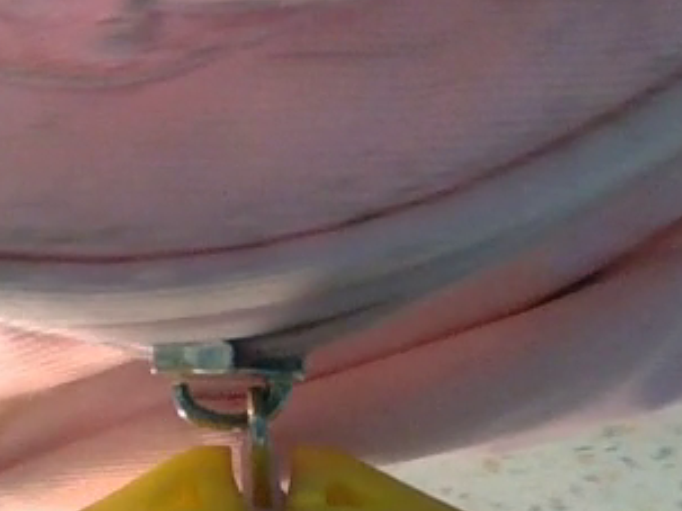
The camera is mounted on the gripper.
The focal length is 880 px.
Prompt: Please determine how far apart the surface at column 262, row 79 and the surface at column 521, row 124 are. Answer in mm. Roughly is fine. Reply in plain English.
Response: Just about 22 mm.

Prompt: For this image, determine the depth of the surface at column 453, row 397. Answer in mm. Roughly is fine. Reply in plain English.
Response: Close to 92 mm.

Prompt: distance from the surface at column 352, row 269 to the surface at column 34, row 208, in mm? Roughly is fine. Reply in plain English.
Response: approx 28 mm

Prompt: Give me the range from the camera to the surface at column 352, row 269. Answer in mm. Roughly is fine. Reply in plain English.
Response: 76 mm or so.

Prompt: Need depth of the surface at column 471, row 118 from the camera. Answer in mm. Roughly is fine. Reply in plain English.
Response: It's about 74 mm away.

Prompt: Is the gap between the camera and the surface at column 34, row 208 smaller than 31 mm? Reply YES or NO.
Response: NO

